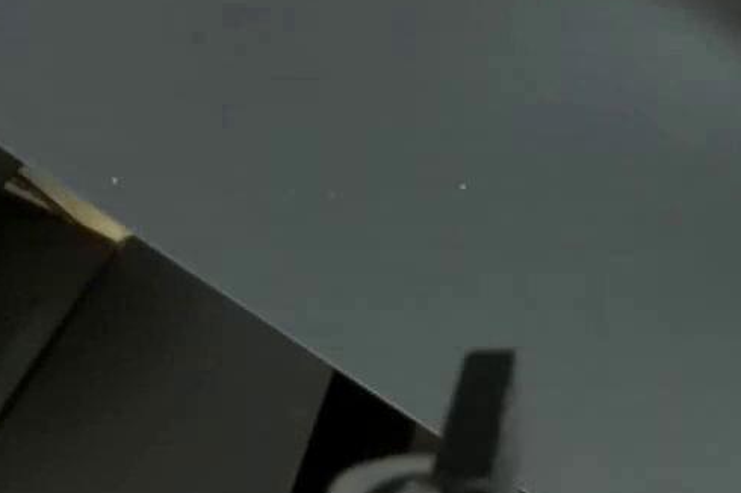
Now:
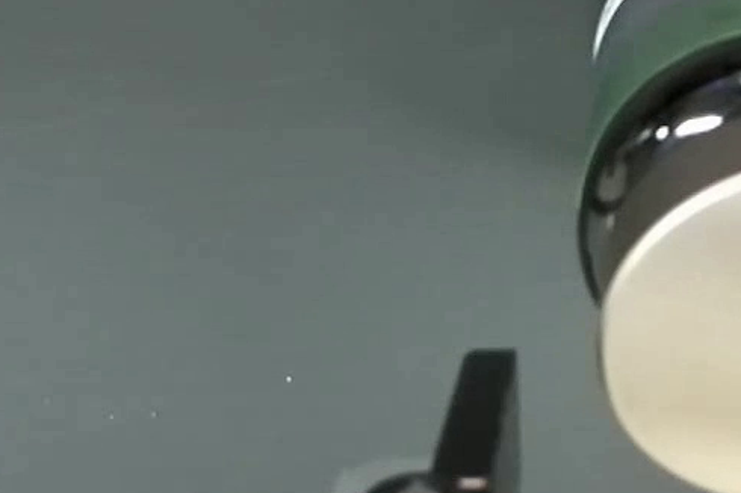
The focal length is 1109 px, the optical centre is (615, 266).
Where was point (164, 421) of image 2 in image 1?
[331, 206]
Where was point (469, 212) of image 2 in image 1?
[662, 74]
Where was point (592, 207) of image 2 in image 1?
out of view
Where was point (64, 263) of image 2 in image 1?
[285, 49]
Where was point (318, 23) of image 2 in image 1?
out of view
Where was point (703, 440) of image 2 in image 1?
out of view
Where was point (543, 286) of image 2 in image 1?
[706, 151]
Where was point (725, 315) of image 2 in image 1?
out of view
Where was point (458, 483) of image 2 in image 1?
on the gripper
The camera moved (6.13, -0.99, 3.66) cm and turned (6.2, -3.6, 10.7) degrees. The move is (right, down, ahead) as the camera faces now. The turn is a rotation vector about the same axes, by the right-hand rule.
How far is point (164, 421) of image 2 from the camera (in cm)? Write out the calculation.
In image 1: (331, 206)
Lens distortion: small
With the camera's turn undone = (331, 206) rotated by (-6.2, 3.6, -10.7) degrees = (408, 372)
Disparity in x = 408 - 164 = 244 px
Pixels from centre = 408 - 615 = -207 px
Depth = (focal length * move right - pixels from centre * move ahead) / disparity = (1109 * 6.13 - (-207) * 3.66) / 244 = (6798.17 - (-757.62)) / 244 = 7555.79 / 244 = 31.0 cm
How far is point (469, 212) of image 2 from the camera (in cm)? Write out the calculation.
In image 1: (662, 74)
Lens distortion: small
With the camera's turn undone = (662, 74) rotated by (-6.2, 3.6, -10.7) degrees = (706, 183)
Disparity in x = 706 - 469 = 237 px
Pixels from centre = 706 - 615 = 91 px
Depth = (focal length * move right - pixels from centre * move ahead) / disparity = (1109 * 6.13 - 91 * 3.66) / 237 = (6798.17 - 333.06) / 237 = 6465.11 / 237 = 27.3 cm
